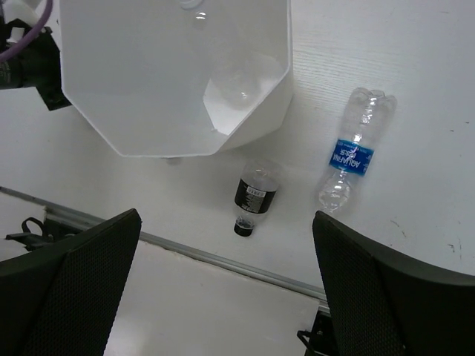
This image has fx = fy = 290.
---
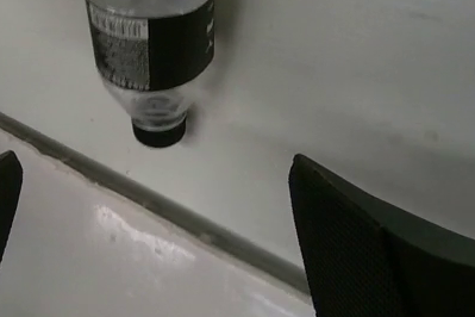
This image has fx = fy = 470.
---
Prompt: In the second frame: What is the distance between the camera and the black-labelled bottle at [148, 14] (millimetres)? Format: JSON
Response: {"estimate_mm": 194}

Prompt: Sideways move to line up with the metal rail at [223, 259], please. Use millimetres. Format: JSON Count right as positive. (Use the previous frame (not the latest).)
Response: {"right_mm": -22}

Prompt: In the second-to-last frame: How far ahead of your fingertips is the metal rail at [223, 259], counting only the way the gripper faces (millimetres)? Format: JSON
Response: {"estimate_mm": 151}

